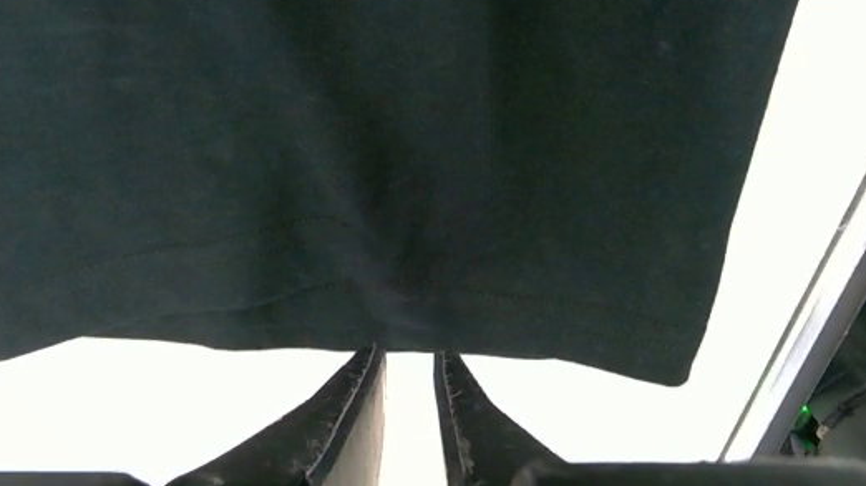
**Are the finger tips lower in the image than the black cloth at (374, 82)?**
Yes

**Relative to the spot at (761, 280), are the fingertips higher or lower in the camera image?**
Lower

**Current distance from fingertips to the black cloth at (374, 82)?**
About 7.6 cm

